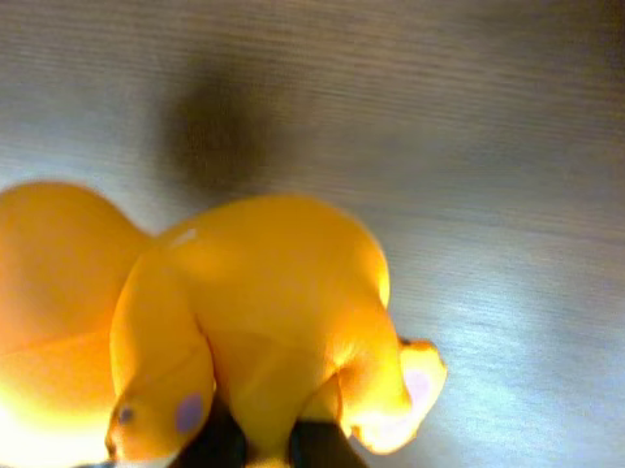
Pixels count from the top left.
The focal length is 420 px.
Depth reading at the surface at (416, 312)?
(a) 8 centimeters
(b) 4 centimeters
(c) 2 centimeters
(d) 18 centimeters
(d) 18 centimeters
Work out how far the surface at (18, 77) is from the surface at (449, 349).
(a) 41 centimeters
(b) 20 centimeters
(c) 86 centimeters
(b) 20 centimeters
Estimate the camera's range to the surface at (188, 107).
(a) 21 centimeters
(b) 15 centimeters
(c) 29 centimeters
(b) 15 centimeters
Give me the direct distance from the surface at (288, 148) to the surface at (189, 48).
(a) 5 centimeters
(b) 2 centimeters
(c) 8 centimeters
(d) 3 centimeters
(a) 5 centimeters
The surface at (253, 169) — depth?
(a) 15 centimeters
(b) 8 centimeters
(a) 15 centimeters
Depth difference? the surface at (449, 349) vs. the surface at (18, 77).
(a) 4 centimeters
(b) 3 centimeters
(a) 4 centimeters
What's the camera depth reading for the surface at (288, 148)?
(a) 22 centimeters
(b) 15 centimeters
(b) 15 centimeters
